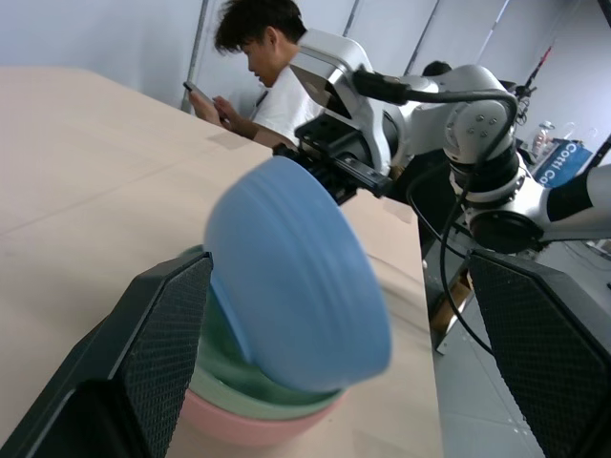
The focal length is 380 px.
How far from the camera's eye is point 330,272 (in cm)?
15.9

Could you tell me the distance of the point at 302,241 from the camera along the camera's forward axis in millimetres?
163

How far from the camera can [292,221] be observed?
0.548ft

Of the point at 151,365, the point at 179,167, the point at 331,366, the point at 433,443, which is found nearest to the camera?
the point at 151,365

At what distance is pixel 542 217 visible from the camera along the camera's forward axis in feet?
1.19

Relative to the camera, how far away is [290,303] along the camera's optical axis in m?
0.17

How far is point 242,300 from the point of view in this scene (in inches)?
7.26

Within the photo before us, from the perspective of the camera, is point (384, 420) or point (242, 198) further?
point (384, 420)

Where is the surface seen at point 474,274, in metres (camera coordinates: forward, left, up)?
(0.101, -0.046, -0.012)

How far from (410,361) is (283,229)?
0.26 meters

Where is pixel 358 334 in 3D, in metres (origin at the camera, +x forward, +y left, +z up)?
(0.163, -0.023, -0.045)

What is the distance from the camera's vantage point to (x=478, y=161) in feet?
1.06

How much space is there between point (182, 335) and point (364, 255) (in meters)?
0.10

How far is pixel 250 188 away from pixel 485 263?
0.12m

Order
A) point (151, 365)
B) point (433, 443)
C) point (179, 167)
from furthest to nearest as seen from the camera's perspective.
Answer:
point (179, 167)
point (433, 443)
point (151, 365)

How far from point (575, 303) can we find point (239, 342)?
15.4cm

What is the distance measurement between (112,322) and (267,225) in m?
0.11

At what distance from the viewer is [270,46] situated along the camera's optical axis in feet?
3.53

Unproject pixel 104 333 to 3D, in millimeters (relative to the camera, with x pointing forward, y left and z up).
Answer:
(62, 33, -17)

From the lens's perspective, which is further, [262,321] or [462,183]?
[462,183]

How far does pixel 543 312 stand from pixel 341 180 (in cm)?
19.8

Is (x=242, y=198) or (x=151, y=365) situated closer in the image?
(x=151, y=365)

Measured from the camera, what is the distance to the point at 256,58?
3.638ft
